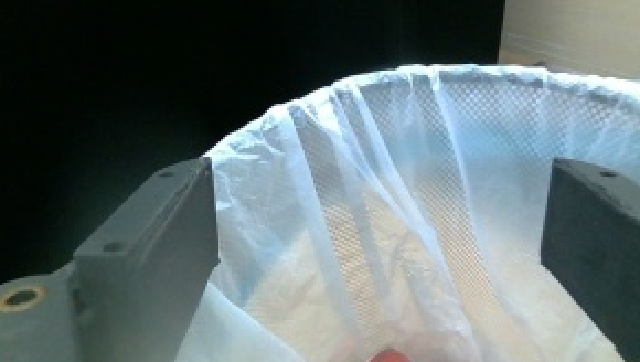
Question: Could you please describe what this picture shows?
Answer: Two dark gripper fingers are positioned over a mesh bin lined with a thin, whitish plastic bag, with part of something red visible at the bottom edge.

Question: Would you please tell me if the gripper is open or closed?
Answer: The gripper is open.

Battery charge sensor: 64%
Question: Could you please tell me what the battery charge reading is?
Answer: The battery charge reading is 64%.

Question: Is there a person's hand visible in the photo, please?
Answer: No, there isn't.

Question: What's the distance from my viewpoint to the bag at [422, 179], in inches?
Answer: ~11.4 inches

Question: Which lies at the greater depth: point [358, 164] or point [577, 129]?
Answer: point [358, 164]

